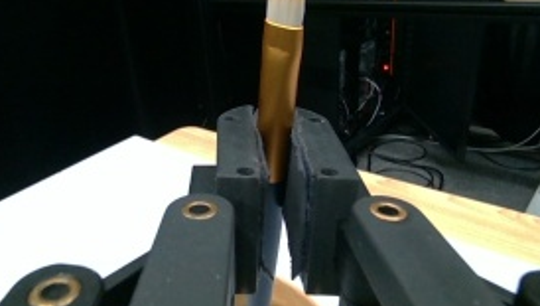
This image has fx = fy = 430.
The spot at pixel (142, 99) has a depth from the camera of 143 cm.
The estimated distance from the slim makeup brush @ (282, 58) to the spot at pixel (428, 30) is 181 cm.
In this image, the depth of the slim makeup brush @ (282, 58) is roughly 9 cm.
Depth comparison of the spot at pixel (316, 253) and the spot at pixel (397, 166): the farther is the spot at pixel (397, 166).
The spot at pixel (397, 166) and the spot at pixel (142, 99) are 107 cm apart.
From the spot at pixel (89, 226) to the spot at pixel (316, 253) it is 39 cm.
